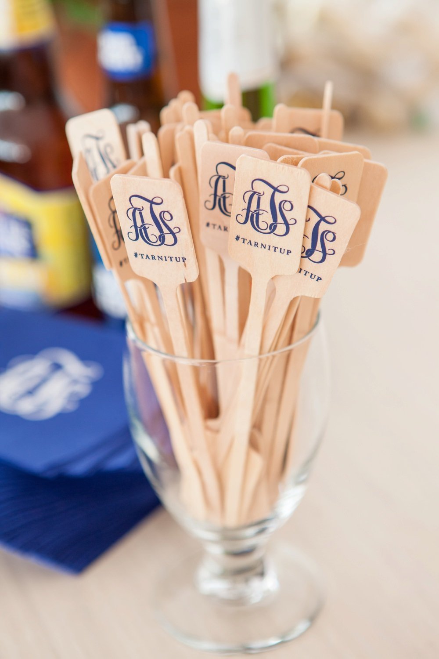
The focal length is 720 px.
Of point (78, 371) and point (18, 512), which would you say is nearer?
point (18, 512)

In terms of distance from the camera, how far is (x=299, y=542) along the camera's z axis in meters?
0.45

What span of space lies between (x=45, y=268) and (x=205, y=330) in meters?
0.37

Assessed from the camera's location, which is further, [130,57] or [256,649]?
[130,57]

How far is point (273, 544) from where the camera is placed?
453 mm

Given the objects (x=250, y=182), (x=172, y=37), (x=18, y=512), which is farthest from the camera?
(x=172, y=37)

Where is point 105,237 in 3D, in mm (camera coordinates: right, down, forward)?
(-51, -41, 322)

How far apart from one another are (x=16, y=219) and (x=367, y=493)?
1.34 feet

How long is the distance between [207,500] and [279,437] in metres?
0.05

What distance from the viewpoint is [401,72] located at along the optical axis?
0.97 metres

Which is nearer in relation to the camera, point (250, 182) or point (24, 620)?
point (250, 182)

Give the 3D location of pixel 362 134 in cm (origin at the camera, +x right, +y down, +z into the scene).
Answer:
(21, -29, 105)

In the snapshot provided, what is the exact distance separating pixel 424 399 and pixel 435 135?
61cm

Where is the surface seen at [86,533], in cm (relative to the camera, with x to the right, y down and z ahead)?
(-8, 13, 44)

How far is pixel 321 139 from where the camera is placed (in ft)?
1.05

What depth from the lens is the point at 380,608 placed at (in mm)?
400

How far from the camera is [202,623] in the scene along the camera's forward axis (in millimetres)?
404

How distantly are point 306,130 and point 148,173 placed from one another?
0.09m

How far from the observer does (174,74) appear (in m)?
0.96

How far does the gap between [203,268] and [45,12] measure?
42 cm

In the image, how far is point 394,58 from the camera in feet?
3.17

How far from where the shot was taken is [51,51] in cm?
66

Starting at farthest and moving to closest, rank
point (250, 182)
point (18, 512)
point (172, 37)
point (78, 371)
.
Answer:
point (172, 37), point (78, 371), point (18, 512), point (250, 182)
